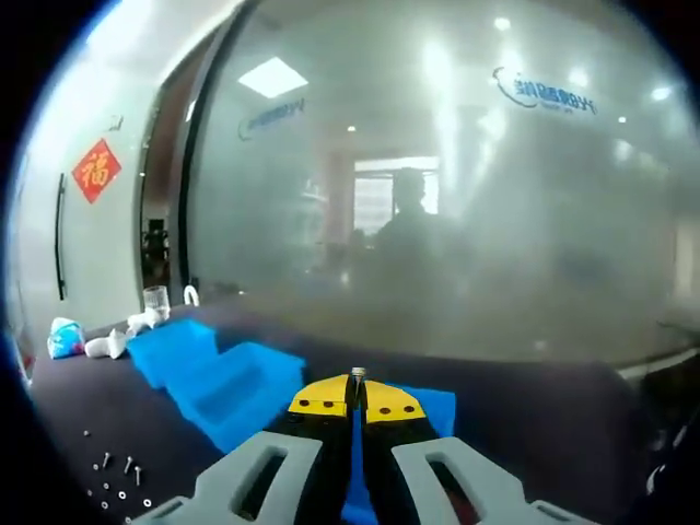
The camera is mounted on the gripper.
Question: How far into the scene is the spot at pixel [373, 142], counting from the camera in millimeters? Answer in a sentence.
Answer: Along the camera's viewing axis, the spot at pixel [373, 142] is 388 mm out.

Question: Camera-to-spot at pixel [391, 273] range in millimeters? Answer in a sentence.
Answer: Looking through the camera, the spot at pixel [391, 273] is about 418 mm away.

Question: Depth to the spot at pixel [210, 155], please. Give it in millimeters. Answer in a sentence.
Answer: The z-distance from the camera to the spot at pixel [210, 155] is 580 mm.

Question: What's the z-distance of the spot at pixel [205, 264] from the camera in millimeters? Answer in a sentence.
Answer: Measured from the camera, the spot at pixel [205, 264] is 649 mm away.

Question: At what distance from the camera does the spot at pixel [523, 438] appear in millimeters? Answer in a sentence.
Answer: The distance from the camera to the spot at pixel [523, 438] is 166 mm.

